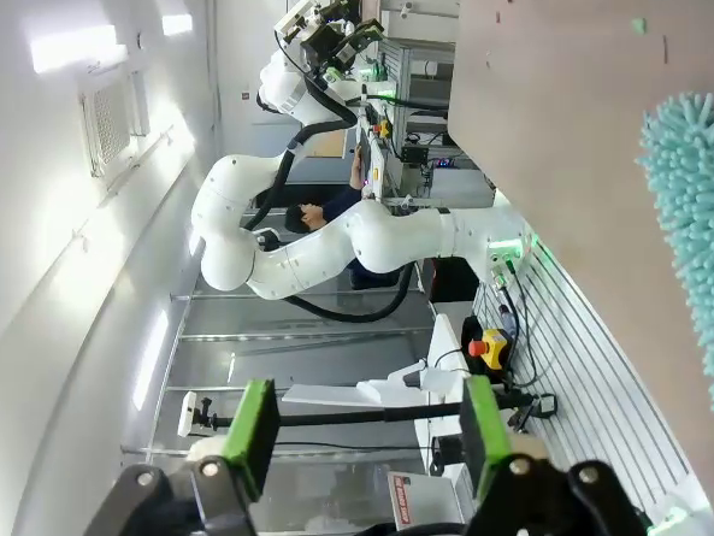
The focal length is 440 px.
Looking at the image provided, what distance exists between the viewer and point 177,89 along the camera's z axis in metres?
4.09

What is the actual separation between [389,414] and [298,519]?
2901 mm

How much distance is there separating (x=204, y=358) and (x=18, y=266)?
89.10 inches

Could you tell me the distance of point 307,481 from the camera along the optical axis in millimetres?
3248

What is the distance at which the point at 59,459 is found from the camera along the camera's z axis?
71.80 inches

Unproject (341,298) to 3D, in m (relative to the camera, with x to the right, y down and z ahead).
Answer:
(-0.178, 0.342, 4.912)

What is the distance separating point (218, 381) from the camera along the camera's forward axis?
3.60 metres

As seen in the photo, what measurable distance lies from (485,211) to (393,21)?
210.2cm

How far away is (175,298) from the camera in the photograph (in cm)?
411.5

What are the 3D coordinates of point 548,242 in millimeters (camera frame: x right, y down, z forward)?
(287, -39, 605)

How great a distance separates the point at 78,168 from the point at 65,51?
0.73 meters

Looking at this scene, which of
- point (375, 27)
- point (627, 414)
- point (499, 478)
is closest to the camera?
point (499, 478)

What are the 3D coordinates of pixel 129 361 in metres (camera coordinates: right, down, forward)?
(-1.755, 0.716, 2.969)

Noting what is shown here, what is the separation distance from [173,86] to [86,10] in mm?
1917

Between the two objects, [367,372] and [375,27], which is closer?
[375,27]

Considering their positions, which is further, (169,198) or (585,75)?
(169,198)

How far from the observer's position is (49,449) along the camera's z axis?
1762 mm

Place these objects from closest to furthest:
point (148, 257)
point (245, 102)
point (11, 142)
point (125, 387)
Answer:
1. point (11, 142)
2. point (125, 387)
3. point (148, 257)
4. point (245, 102)

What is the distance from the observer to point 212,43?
5.35 m

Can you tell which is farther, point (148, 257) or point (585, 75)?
point (148, 257)

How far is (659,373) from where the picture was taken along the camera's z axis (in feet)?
1.21

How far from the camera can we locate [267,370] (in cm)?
398.2

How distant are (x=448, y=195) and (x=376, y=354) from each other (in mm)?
2390
